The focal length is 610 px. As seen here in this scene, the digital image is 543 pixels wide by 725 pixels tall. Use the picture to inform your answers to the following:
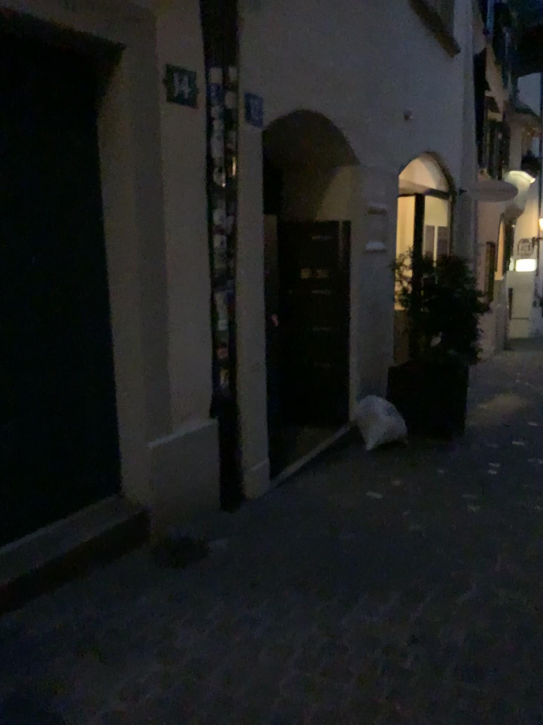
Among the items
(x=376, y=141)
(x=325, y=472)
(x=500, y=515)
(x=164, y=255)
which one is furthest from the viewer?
(x=376, y=141)

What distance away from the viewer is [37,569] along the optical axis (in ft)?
7.91

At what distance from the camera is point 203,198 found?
3.00 m

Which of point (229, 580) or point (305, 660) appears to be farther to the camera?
point (229, 580)

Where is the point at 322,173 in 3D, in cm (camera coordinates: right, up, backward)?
(42, 146, -488)

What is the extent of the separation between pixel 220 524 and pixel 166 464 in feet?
1.58

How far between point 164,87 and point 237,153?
1.88ft

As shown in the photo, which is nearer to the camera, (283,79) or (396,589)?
(396,589)

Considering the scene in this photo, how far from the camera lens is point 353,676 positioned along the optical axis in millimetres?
1998

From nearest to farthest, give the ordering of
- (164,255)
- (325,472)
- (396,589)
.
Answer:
(396,589)
(164,255)
(325,472)

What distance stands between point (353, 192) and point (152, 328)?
265 centimetres

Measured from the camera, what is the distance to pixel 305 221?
495 cm

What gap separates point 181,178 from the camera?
2.86 metres

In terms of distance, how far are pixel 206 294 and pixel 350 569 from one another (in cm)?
150

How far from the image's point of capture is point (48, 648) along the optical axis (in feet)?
6.76

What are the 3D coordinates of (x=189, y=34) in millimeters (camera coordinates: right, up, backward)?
(-373, 1476, -2791)

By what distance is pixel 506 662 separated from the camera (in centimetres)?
211

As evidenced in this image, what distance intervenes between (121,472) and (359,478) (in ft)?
5.91

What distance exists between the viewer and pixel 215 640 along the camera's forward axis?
7.05ft

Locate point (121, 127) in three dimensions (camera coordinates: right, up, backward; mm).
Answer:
(-641, 977, -2607)

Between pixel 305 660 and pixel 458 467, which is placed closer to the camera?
pixel 305 660

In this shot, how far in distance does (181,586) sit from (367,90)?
384cm

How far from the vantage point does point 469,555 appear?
117 inches
